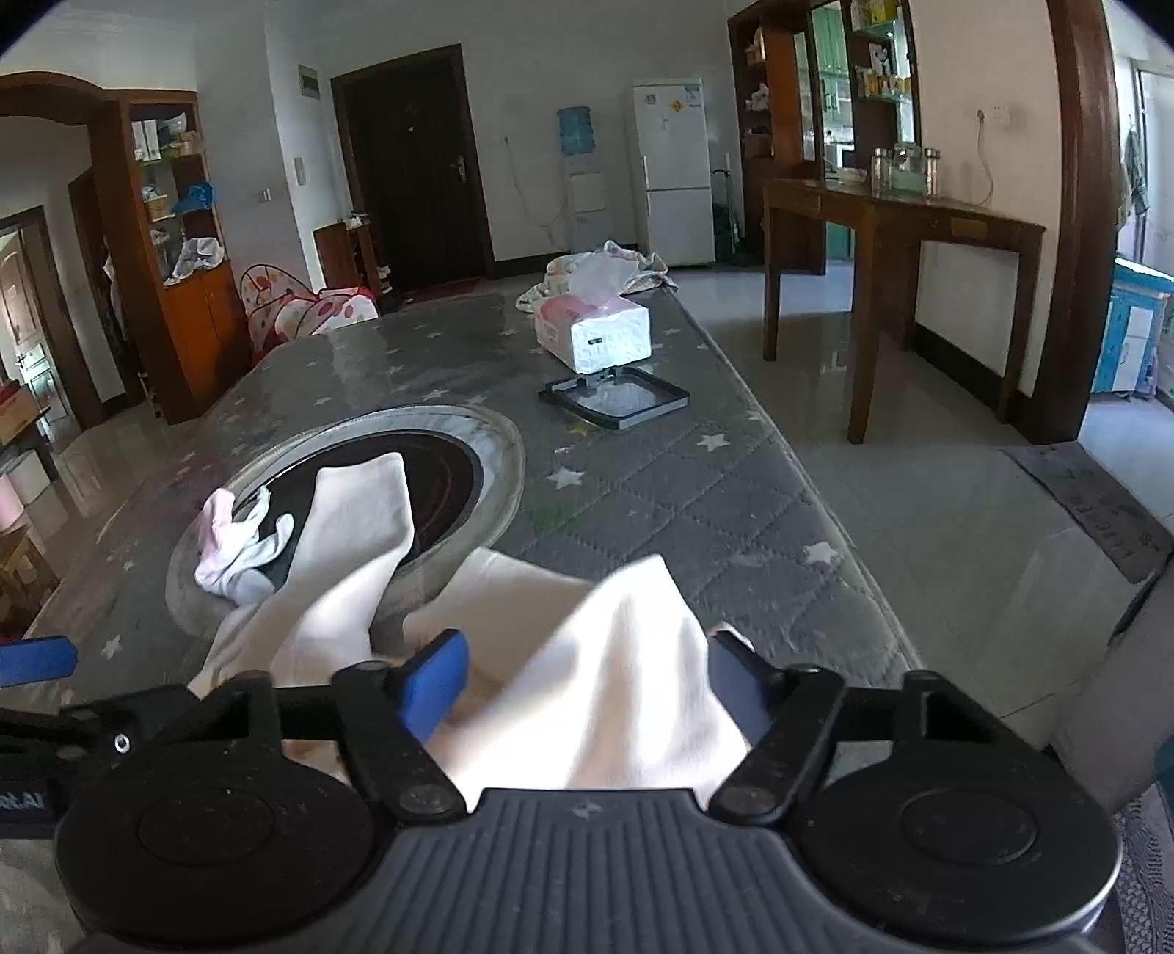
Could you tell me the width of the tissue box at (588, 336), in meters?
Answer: 0.067 m, roughly.
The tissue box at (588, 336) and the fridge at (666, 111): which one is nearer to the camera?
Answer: The tissue box is closest.
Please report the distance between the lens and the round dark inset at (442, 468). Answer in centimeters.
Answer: I'd estimate 41.9 cm.
